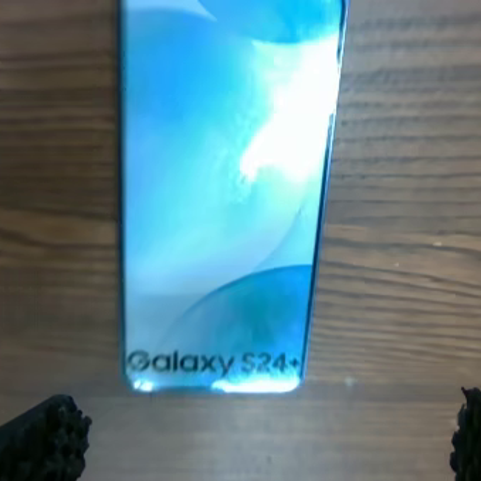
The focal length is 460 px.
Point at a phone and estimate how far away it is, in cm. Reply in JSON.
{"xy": [231, 61], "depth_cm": 15.5}
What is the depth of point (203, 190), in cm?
16.7
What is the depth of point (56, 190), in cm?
16.8
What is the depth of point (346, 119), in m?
0.175
